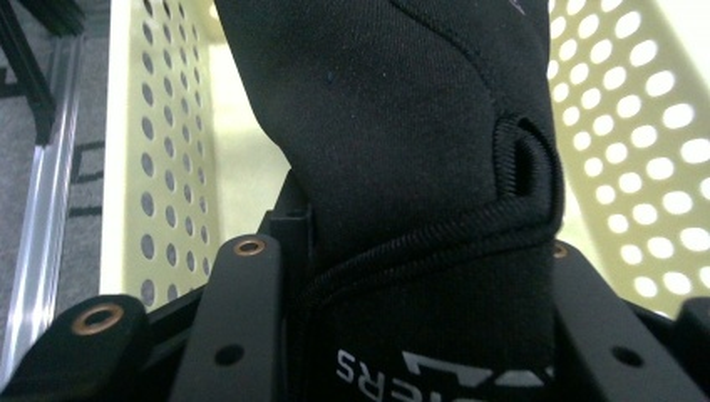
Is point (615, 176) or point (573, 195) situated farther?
point (573, 195)

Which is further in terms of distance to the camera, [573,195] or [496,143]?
[573,195]

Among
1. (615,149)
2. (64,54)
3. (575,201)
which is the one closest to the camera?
(615,149)

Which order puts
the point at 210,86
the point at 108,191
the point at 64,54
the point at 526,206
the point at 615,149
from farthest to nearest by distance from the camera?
the point at 64,54, the point at 210,86, the point at 615,149, the point at 108,191, the point at 526,206

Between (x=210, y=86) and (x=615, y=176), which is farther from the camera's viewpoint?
(x=210, y=86)

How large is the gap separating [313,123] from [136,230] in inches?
3.28

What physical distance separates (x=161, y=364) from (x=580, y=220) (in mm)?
203

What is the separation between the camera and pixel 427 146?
0.203 ft

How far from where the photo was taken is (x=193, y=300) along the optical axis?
75mm

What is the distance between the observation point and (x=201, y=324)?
0.198 feet

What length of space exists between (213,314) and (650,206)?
0.179 metres

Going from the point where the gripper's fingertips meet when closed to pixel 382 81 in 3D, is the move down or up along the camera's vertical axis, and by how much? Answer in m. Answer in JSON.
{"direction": "up", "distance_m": 0.023}

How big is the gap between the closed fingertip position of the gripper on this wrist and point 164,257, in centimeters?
8.5

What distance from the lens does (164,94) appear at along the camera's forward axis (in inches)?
6.23

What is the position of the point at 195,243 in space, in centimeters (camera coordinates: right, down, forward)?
(-7.0, 1.9, 15.9)

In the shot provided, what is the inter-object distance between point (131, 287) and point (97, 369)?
69mm

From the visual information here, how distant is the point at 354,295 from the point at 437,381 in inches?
0.80

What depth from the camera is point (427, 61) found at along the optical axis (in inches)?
2.44

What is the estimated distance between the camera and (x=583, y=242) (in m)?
0.189

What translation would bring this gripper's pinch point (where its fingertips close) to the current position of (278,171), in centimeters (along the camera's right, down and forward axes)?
(-5.3, -1.9, 9.3)

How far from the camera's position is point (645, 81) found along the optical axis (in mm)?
150

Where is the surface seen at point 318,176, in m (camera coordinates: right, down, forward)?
(-0.007, -0.005, 0.073)

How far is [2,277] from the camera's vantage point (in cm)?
86.6

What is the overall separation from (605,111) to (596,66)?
2.2 cm

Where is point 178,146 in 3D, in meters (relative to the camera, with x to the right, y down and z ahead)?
(-0.079, -0.024, 0.162)

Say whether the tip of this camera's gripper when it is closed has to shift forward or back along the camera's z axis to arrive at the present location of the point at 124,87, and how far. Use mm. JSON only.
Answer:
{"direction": "forward", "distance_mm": 19}

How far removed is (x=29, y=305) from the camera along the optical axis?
0.820m
